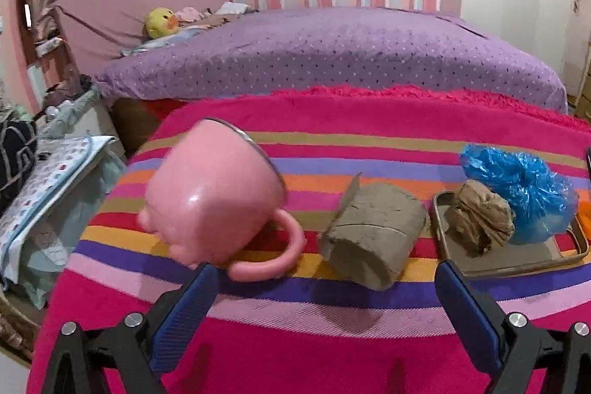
Input: In pixel coordinates, is x of the pink cup minus x of the brown roll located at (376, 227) negative or positive? Return JSON.
Output: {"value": "negative"}
Input: Suppose each object is pasted where the other one was. Is the pink cup now to the right or left of the brown roll? Return JSON.
Output: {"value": "right"}
